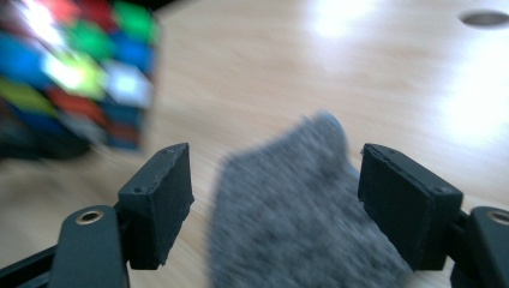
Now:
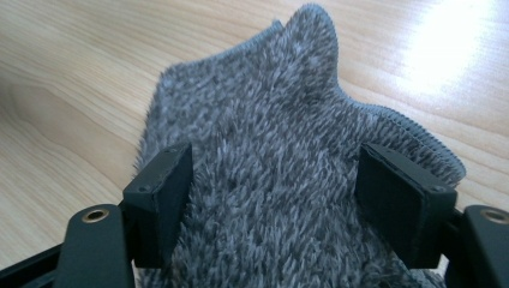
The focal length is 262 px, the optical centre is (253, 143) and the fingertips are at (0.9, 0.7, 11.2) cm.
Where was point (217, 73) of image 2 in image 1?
[263, 162]
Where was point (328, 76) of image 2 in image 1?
[341, 163]
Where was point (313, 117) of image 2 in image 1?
[333, 192]
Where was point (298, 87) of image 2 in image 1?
[318, 171]
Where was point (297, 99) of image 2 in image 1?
[318, 180]
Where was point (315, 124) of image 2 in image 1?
[333, 196]
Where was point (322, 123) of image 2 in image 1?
[339, 195]
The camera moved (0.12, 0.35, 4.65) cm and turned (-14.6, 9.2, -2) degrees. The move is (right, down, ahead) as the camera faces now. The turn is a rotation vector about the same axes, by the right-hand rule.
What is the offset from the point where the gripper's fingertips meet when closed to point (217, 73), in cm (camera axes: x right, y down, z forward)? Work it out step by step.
Match in image 1: (263, 162)
Lens distortion: small
Without the rotation = (263, 162) rotated by (14.6, -9.2, 2) degrees = (221, 94)
Shift in y = 94 − 73 = 21 px
Pixels from centre = 94 − 143 = -49 px
Depth = (focal length × move down − pixels from centre × move ahead) ÷ shift = (262 × 0.35 − (-49) × 4.65) ÷ 21 = (91.7 − (-227.85)) ÷ 21 = 319.55 ÷ 21 = 15.2 cm
Right of the camera = (x − centre x) × depth ÷ focal length = (217 − 253) × 15.2 ÷ 262 = -2.1 cm
Down from the camera = (y − centre y) × depth ÷ focal length = (73 − 143) × 15.2 ÷ 262 = -4.1 cm
Offset = (right, down, depth) − fingertips = (-2.1, -4.1, 15.2) − (0.9, 0.7, 11.2) = (-3.0, -4.8, 4.0) cm
Between the fingers? no
